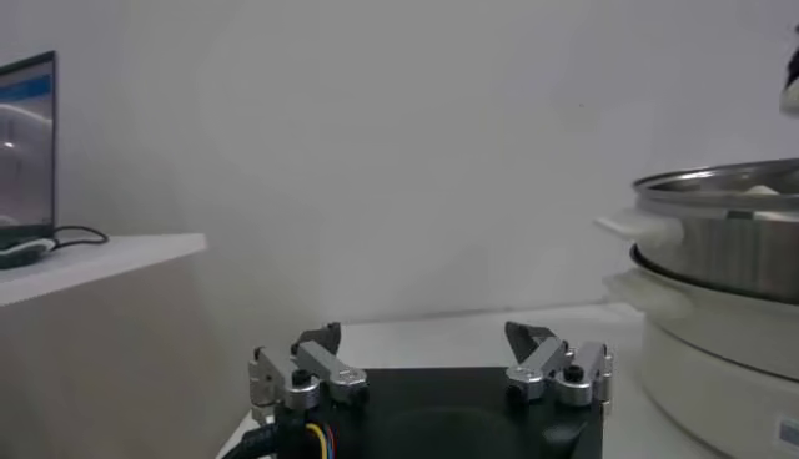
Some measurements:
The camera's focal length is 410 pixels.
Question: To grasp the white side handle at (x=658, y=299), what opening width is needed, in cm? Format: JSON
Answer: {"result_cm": 2.9}

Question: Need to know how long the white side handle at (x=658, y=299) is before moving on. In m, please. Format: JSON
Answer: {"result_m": 0.074}

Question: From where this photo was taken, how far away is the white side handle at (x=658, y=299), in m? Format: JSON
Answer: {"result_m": 0.341}

